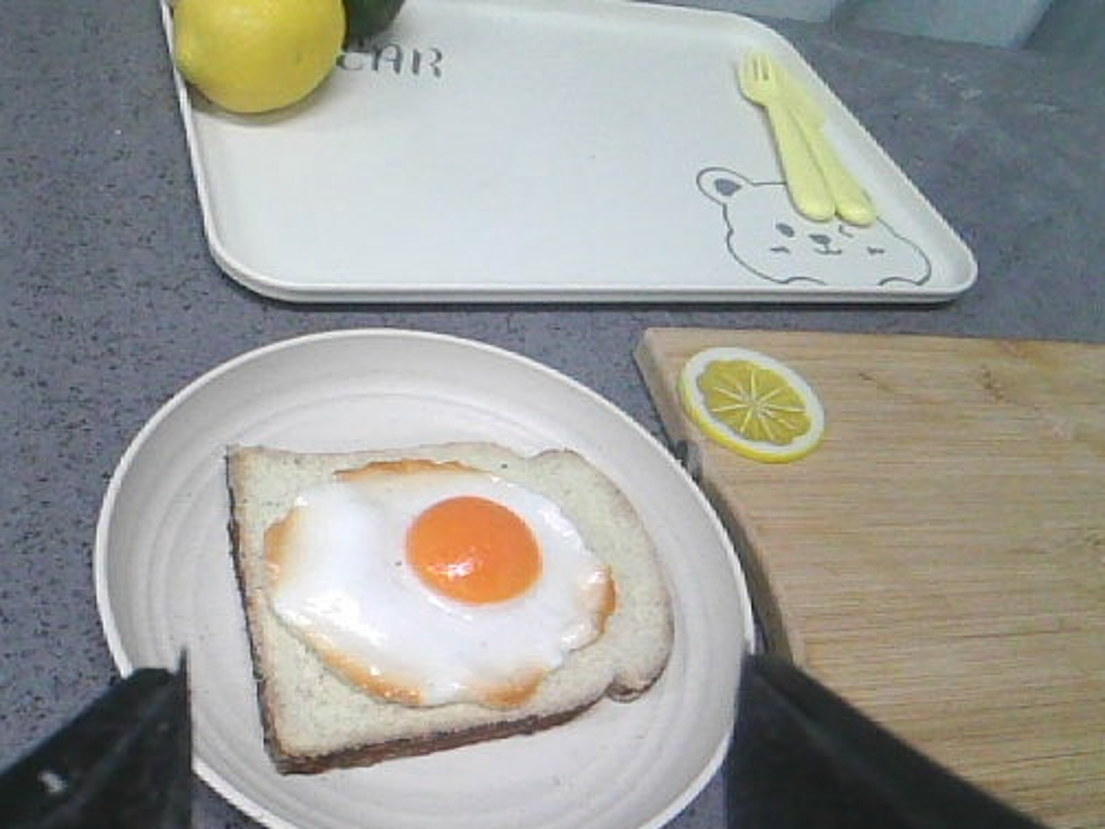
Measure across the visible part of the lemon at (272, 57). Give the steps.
Actual size ≈ 7.4 cm
Endpoints: (174, 57), (339, 57)
Apparent size = 339 - 174 = 165 px
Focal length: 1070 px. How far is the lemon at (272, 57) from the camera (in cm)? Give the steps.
Distance from the camera = focal length * actual size / apparent size = 1070 * 7.4 / 165 = 48.0 cm
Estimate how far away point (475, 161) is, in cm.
52.7
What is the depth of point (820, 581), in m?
0.376
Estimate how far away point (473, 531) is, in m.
0.331
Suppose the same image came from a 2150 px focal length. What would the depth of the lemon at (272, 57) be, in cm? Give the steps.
Distance from the camera = focal length * actual size / apparent size = 2150 * 7.4 / 165 = 96.4 cm
